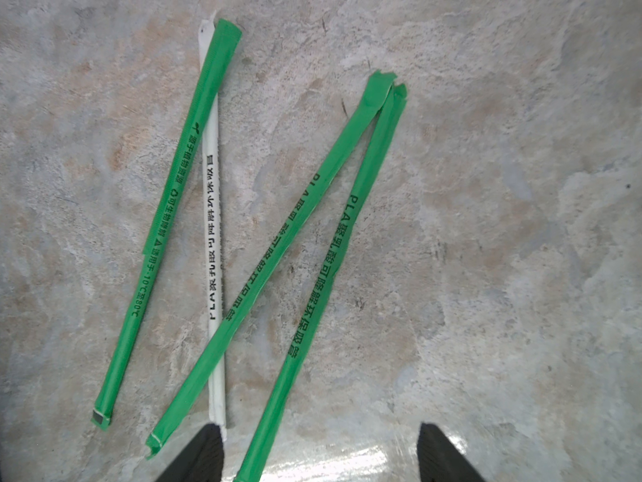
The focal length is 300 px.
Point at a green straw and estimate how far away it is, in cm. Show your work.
Location: (378, 84)
Edges: (151, 456), (387, 73)
Span in pixels = sqrt((387 - 151)^2 + (456 - 73)^2) = 450 px
Physical span ≈ 23.9 cm
Distance = focal length * physical span / span in pixels = 300 * 23.9 / 450 = 15.9 cm
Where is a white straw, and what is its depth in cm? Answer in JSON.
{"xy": [206, 30], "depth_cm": 18.5}
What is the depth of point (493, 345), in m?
0.159
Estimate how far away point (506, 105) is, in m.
0.162
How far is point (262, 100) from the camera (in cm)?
18.1
